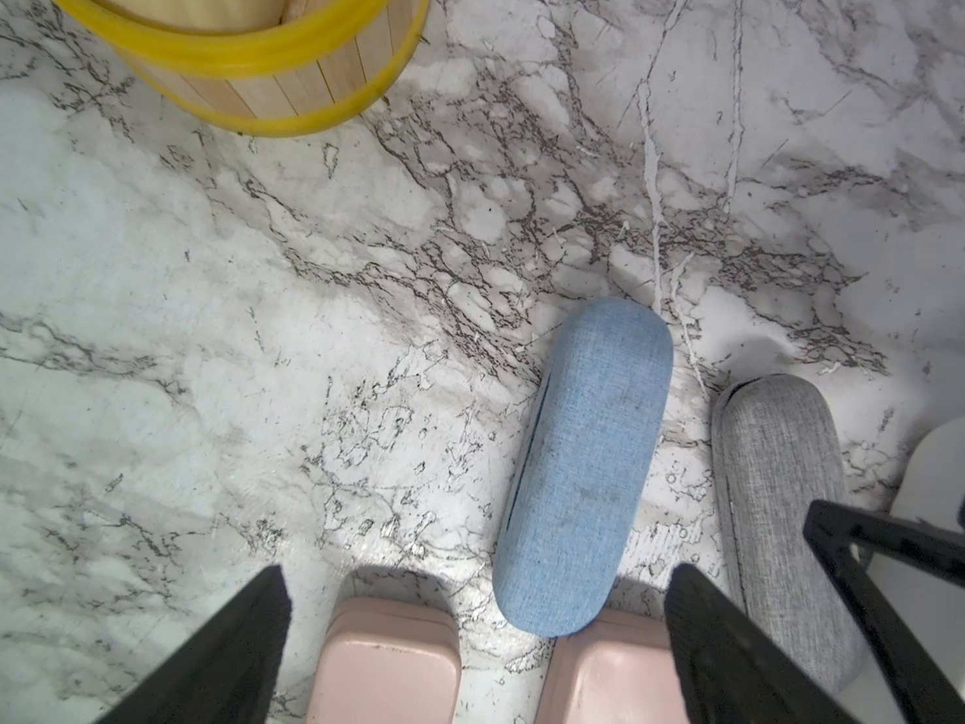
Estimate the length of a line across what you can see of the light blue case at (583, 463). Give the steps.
True size: about 15.4 cm
Opposite edges: (532, 633), (632, 302)
Size in the image = sqrt((632 - 532)^2 + (633 - 302)^2) = 346 px
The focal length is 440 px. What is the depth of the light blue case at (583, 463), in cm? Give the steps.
Distance = focal length * true size / size in the image = 440 * 15.4 / 346 = 19.6 cm
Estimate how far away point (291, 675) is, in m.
0.225
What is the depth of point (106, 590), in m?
0.215
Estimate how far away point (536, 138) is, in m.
0.230
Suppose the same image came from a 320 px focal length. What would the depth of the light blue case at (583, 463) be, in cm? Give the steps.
Distance = focal length * true size / size in the image = 320 * 15.4 / 346 = 14.2 cm
